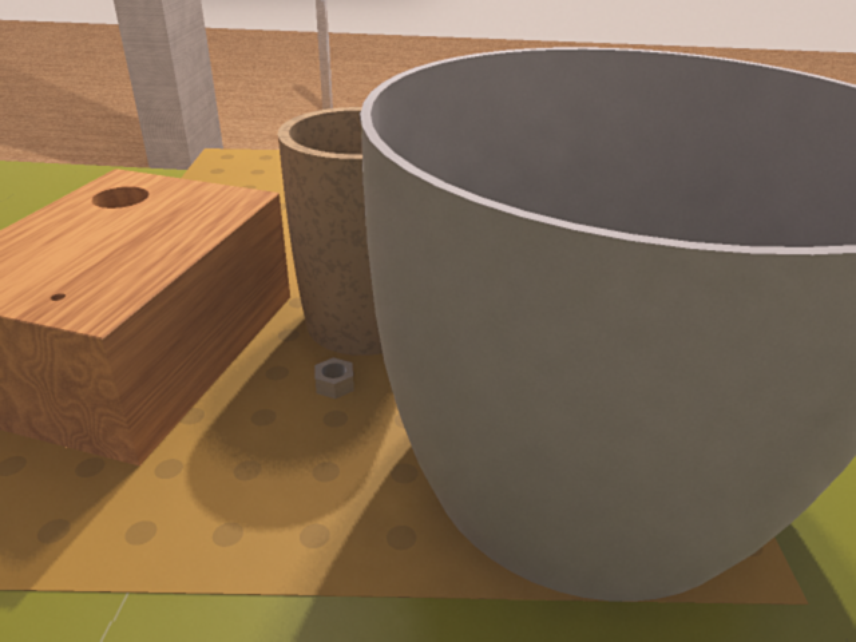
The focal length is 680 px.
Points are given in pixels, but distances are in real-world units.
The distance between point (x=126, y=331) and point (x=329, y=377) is 9.3 cm.
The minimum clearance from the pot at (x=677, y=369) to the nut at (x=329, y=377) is 3.5 cm.
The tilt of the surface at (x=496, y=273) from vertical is 0°.
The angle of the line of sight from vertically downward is 56°.
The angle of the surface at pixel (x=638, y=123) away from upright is 2°.
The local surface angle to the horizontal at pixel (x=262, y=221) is 90°.
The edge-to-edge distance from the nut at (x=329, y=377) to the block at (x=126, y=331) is 4.2 cm.
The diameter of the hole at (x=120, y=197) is 2.5 cm.
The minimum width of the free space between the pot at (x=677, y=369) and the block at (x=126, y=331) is 8.3 cm.
